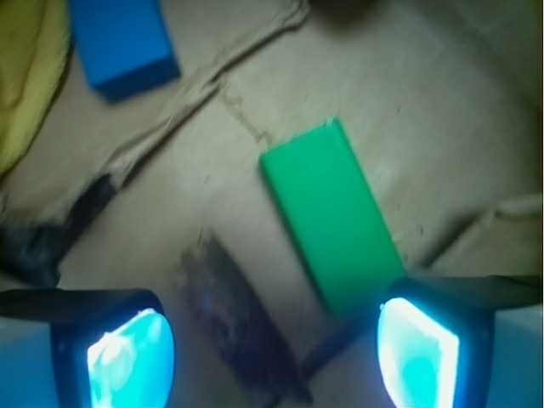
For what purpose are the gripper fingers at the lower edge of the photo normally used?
Grasping and holding objects
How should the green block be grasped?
It should be gripped firmly across its two long, parallel sides.
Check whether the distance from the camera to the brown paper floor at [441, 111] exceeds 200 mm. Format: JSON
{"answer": false}
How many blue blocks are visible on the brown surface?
There is one blue block visible.
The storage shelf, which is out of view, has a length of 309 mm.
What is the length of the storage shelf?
309 mm
